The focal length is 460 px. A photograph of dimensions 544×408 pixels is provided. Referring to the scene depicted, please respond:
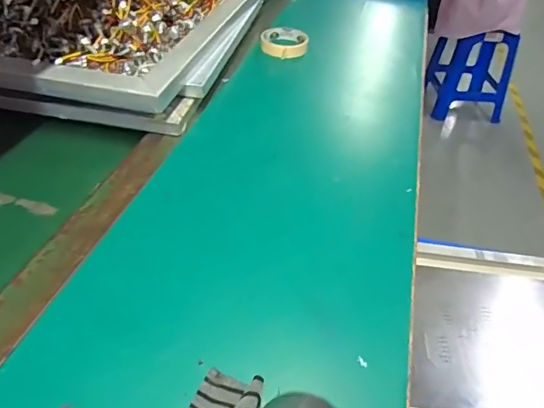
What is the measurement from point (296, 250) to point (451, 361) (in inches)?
15.55

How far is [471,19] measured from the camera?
80.07 inches

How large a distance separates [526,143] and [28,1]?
2177 mm

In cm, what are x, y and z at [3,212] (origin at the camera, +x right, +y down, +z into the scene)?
(-28.0, 0.9, 49.7)

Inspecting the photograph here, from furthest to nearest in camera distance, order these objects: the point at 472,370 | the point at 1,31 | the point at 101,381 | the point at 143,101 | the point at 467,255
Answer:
the point at 467,255 > the point at 472,370 > the point at 1,31 > the point at 143,101 > the point at 101,381

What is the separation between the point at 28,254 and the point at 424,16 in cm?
98.2

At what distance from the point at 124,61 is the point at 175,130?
0.119m

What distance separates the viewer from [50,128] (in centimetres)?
64.9

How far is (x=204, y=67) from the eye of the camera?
26.18 inches

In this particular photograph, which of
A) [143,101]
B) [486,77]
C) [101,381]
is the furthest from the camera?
[486,77]

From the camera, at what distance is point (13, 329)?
1.260ft

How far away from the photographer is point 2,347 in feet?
1.214

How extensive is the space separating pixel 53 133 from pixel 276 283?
363mm

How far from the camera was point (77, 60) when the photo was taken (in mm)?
607

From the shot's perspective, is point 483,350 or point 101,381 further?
point 483,350

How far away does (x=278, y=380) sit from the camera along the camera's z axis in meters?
0.557

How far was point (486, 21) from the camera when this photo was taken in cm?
200.6

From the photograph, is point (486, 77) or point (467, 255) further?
point (486, 77)

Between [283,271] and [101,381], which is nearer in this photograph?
[101,381]

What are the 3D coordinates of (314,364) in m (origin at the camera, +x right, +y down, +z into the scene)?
(0.053, 0.200, 0.569)

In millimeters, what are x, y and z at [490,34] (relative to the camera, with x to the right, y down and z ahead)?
(991, -767, 2041)

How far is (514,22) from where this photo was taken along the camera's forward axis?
1960 mm

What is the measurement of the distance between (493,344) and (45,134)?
0.810 metres
